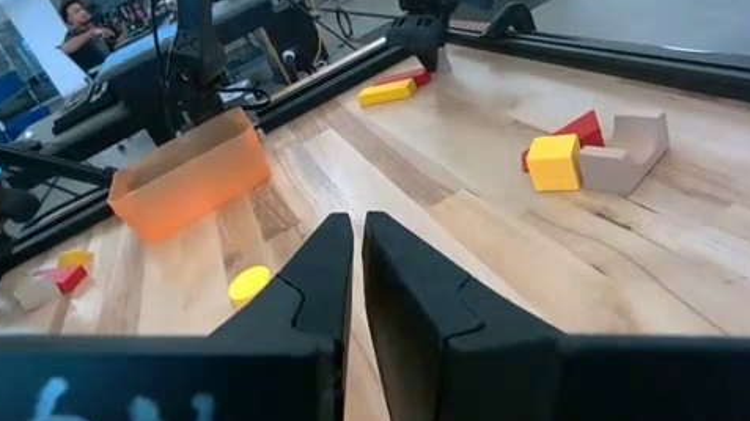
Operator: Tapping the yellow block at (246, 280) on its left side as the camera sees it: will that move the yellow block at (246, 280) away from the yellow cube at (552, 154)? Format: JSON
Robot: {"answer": "no"}
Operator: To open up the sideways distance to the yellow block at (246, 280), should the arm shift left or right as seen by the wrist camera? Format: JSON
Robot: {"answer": "right"}
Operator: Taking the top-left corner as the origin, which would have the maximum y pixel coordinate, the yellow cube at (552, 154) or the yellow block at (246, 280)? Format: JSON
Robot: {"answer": "the yellow block"}
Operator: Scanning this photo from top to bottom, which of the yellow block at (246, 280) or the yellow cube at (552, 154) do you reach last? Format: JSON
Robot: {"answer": "the yellow block"}
